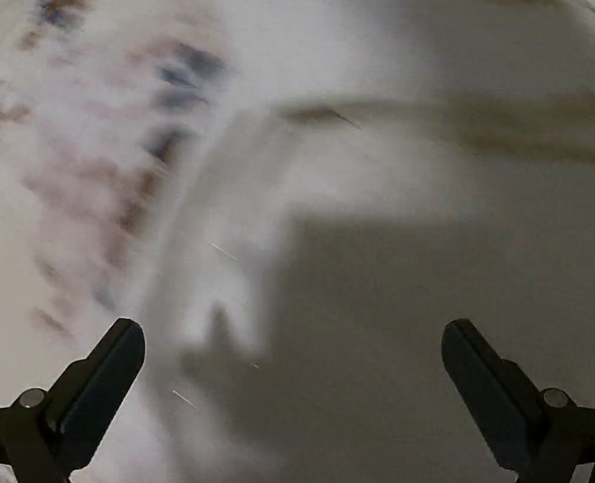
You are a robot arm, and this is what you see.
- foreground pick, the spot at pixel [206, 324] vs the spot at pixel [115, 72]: the spot at pixel [206, 324]
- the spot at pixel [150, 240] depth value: 17.3 centimetres
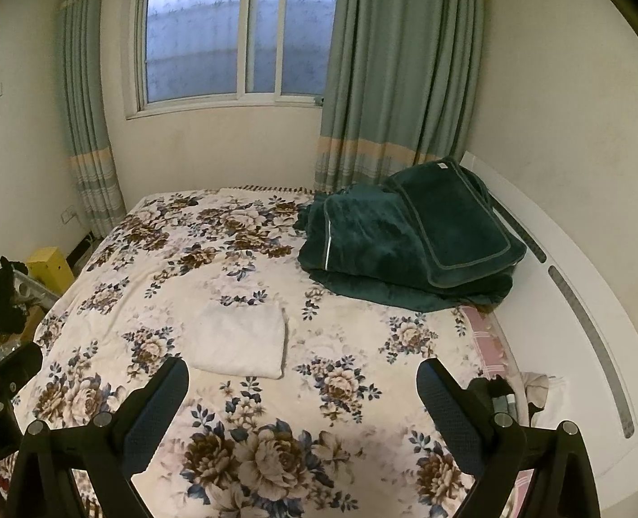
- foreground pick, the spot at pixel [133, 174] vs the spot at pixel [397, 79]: the spot at pixel [397, 79]
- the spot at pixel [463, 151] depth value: 135.7 centimetres
